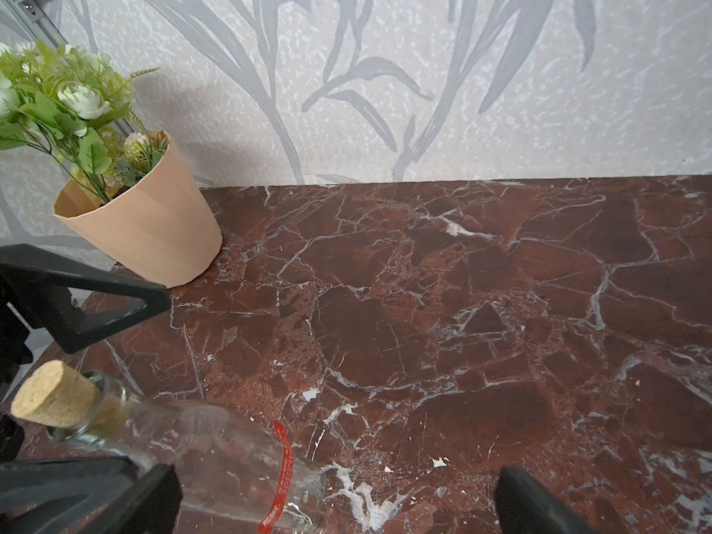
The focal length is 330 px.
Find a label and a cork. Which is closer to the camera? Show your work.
Label: pixel (282, 499), depth: about 22.1 cm
Cork: pixel (56, 396), depth: about 12.7 cm
Depths: 12.7 < 22.1
Answer: cork
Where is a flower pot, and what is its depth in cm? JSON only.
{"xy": [156, 228], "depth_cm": 48.8}
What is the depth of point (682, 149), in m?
0.414
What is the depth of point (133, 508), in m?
0.076
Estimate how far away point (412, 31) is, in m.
0.424
